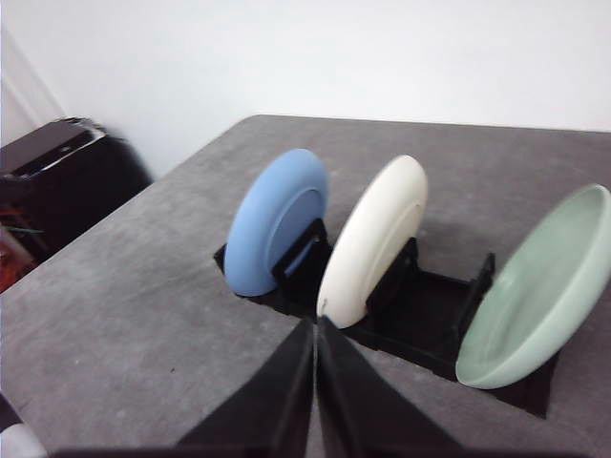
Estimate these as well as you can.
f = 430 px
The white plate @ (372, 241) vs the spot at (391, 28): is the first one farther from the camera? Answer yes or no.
No
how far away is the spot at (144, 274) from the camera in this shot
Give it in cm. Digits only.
72.0
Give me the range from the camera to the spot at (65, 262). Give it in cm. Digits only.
82.1
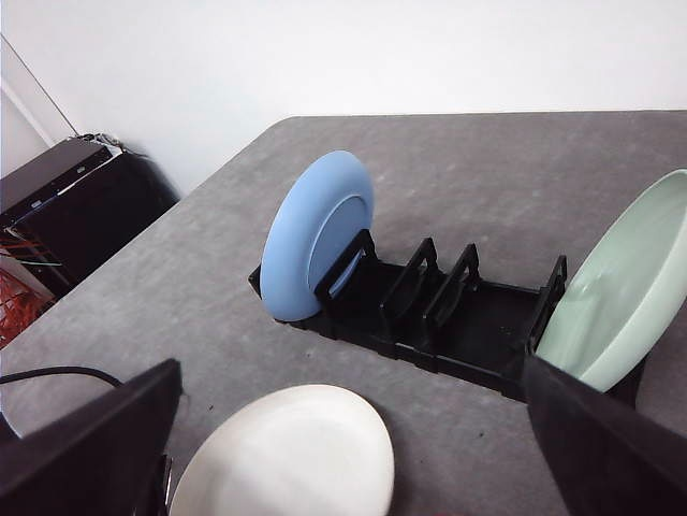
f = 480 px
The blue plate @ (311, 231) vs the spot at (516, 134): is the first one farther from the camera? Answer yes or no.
No
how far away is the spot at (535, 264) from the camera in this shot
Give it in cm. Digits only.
53.9
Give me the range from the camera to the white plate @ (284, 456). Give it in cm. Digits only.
46.7
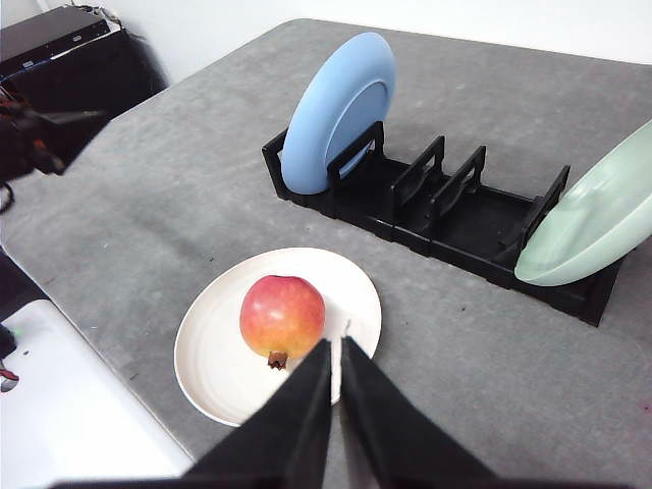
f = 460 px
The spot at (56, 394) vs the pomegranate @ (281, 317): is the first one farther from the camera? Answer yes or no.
Yes
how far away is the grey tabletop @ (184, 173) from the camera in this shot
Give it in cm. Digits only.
70.5
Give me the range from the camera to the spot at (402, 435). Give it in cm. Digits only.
7.8
